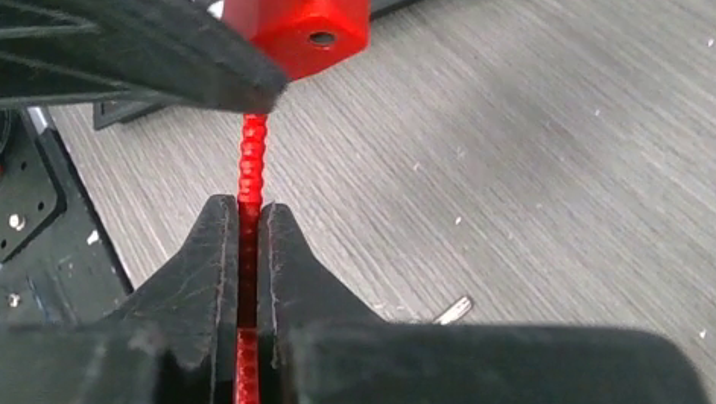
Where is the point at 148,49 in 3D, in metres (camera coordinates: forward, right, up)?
(0.107, -0.036, 0.026)

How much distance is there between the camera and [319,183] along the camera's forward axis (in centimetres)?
35.5

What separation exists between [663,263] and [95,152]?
13.17 inches

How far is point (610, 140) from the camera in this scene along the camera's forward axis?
0.305 metres

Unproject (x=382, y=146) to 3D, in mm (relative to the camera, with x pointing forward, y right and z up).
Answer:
(345, 12, 29)

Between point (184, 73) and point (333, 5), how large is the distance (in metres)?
0.032

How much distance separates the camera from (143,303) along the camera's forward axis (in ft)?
0.285

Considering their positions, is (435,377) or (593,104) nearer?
(435,377)

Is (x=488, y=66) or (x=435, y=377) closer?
(x=435, y=377)

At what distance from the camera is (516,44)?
330 mm

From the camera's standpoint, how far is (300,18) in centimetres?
12.4

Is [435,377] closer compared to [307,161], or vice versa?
[435,377]

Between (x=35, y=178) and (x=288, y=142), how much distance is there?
193 mm

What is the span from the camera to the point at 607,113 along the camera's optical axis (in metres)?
0.307

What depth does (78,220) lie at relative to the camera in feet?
1.367

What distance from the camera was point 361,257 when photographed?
33.7 centimetres

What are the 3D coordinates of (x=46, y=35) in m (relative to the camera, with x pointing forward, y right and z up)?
(0.110, -0.056, 0.030)

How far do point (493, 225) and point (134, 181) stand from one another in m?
0.223

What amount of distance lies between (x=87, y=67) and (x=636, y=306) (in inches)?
9.61

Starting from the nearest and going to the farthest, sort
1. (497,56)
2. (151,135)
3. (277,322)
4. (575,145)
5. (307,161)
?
(277,322)
(575,145)
(497,56)
(307,161)
(151,135)

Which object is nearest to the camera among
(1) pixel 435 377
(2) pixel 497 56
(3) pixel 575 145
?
(1) pixel 435 377

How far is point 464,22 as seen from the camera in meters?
0.343

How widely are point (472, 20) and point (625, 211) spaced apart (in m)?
0.120
